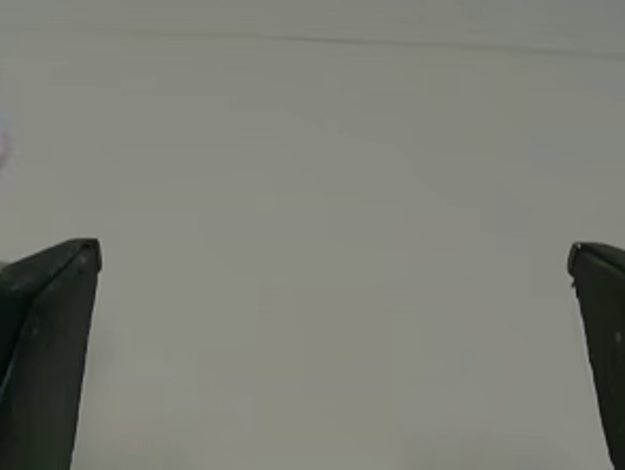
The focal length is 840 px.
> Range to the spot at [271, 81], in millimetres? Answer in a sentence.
Along the camera's viewing axis, the spot at [271, 81] is 337mm out.
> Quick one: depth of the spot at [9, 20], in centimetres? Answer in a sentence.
In camera coordinates, the spot at [9, 20] has a depth of 37.8cm.
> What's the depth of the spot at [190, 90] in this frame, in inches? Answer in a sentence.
The spot at [190, 90] lies at roughly 12.9in from the camera.
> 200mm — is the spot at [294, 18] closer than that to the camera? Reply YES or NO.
NO
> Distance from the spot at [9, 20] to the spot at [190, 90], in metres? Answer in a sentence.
Going straight from the spot at [190, 90] to the spot at [9, 20] covers 0.114m.
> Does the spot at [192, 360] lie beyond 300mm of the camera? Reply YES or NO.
NO
